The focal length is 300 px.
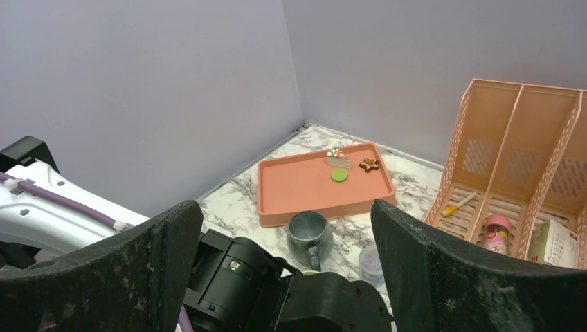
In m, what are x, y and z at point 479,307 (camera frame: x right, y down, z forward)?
(0.038, 0.029, 0.061)

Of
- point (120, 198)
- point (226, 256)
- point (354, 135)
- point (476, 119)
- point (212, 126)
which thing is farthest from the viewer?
point (354, 135)

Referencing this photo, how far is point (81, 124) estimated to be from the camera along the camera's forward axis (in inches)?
24.79

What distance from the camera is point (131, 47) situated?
646mm

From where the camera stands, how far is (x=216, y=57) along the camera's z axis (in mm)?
796

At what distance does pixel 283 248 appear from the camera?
67.5 centimetres

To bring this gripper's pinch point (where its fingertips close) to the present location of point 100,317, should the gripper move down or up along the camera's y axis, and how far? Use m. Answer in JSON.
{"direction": "down", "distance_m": 0.018}

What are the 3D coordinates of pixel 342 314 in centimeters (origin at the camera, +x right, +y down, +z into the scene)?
(3.3, 10.1, 20.7)

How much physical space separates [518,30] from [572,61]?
0.328 feet

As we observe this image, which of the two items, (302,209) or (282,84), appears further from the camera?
(282,84)

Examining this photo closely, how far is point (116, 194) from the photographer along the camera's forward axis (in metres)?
0.73

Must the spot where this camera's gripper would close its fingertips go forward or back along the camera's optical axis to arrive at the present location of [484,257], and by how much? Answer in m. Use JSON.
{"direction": "back", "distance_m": 0.074}

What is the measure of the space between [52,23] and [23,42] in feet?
0.19

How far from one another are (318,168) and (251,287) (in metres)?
0.62

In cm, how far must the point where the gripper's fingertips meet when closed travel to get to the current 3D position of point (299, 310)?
11.1

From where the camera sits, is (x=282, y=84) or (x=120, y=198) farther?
(x=282, y=84)

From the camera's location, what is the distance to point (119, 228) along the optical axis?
25.4 cm

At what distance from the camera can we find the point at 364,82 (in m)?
0.83

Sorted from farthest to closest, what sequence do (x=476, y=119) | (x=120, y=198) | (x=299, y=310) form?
1. (x=120, y=198)
2. (x=476, y=119)
3. (x=299, y=310)

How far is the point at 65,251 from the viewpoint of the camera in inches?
9.84

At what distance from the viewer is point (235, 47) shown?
32.40 inches

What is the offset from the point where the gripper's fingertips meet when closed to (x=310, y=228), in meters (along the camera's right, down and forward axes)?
(0.037, 0.106, 0.470)

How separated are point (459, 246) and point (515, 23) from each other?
63.4cm

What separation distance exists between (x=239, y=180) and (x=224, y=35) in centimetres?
40.0

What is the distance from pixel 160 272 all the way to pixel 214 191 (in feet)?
2.59

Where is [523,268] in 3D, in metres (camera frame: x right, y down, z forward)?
(0.050, 0.022, 0.064)
